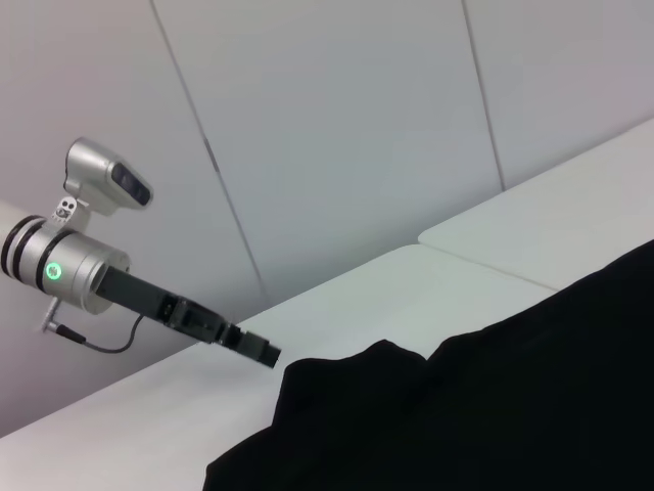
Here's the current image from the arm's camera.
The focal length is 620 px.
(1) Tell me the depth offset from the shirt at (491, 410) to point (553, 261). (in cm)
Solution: 19.5
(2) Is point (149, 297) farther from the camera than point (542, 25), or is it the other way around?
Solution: point (542, 25)
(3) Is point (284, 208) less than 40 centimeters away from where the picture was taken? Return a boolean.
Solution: False
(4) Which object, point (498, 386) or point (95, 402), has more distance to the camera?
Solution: point (95, 402)
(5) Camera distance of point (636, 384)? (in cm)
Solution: 45.6
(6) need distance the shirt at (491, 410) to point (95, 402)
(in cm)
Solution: 46.8
